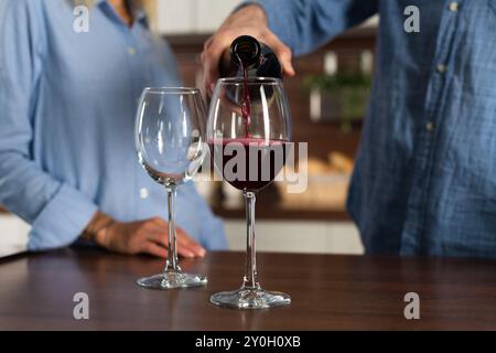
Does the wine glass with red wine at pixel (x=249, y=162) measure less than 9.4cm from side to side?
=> Yes.
